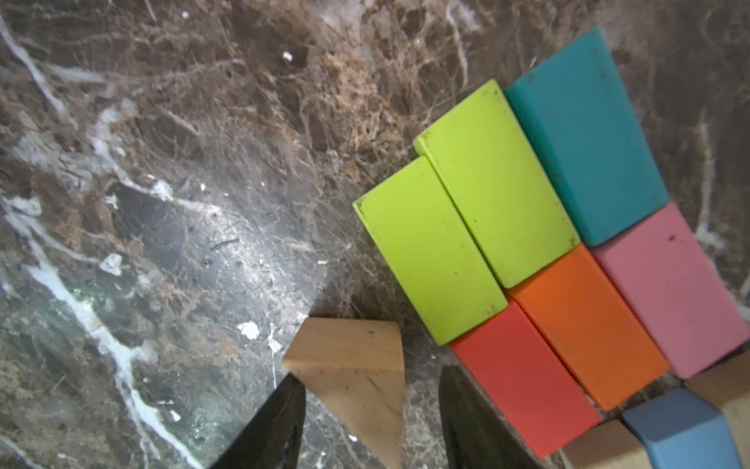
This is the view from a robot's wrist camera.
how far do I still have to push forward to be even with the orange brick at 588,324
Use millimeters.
10 mm from the fingertips.
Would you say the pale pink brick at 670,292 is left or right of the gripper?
Should be right.
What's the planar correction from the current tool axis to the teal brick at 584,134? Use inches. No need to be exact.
It's 3 in right and 3 in up in the gripper's frame.
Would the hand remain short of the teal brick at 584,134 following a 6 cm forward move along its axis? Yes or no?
no
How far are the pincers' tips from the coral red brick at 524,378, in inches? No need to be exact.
2 in from the fingertips.
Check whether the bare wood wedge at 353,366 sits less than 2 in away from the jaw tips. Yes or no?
yes
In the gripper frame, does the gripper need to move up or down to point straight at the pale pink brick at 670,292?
You'd move up.
